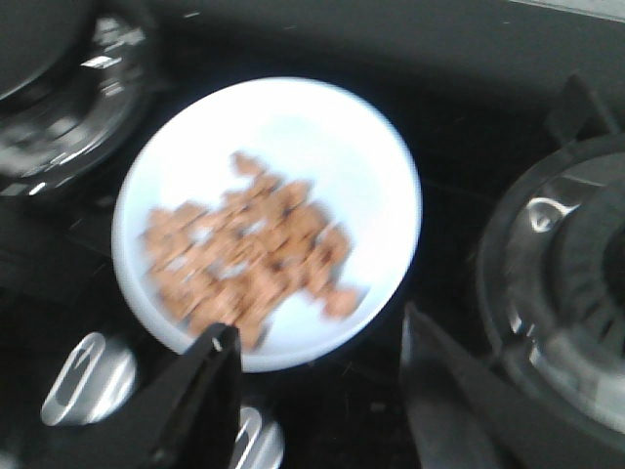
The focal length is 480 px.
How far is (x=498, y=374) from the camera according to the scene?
0.844ft

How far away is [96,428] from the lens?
0.236 ft

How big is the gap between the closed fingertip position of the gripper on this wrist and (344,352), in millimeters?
168

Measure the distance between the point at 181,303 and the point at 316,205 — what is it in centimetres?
10.4

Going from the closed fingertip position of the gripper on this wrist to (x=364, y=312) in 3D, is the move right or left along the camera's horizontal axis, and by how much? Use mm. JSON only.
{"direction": "right", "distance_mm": 29}

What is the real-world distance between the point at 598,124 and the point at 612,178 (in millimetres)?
39

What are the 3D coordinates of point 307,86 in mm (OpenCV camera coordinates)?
(-2, -95, 334)

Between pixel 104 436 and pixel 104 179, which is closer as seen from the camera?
pixel 104 436

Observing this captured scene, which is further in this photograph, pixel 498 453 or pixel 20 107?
pixel 20 107

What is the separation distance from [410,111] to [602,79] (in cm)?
11.9

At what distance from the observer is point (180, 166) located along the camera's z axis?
0.331 meters

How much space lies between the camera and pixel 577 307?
0.769 ft

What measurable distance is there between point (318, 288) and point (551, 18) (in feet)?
0.786

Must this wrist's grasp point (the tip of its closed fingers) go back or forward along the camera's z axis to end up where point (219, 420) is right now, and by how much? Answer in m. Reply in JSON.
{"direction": "back", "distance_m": 0.023}

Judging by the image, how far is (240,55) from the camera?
36.4cm

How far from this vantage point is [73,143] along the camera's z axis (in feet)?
1.152

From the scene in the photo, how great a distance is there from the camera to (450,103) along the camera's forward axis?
0.318m

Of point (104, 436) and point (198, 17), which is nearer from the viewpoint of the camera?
point (104, 436)

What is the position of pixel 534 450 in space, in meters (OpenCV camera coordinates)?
(0.029, 0.029, 0.063)

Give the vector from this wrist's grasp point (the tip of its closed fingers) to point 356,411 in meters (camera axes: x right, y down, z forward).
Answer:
(0.023, 0.072, 0.150)

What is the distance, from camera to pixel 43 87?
0.298 meters

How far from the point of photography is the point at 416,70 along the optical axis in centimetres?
33.0

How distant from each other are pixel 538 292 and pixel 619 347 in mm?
44

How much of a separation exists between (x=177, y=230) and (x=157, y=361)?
0.083 meters

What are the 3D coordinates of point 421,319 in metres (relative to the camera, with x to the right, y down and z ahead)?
(0.025, 0.022, 0.109)

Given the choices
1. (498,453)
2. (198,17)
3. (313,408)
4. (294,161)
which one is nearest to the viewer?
(498,453)

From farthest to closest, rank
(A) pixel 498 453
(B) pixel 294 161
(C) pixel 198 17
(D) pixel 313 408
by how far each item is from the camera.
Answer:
1. (C) pixel 198 17
2. (B) pixel 294 161
3. (D) pixel 313 408
4. (A) pixel 498 453
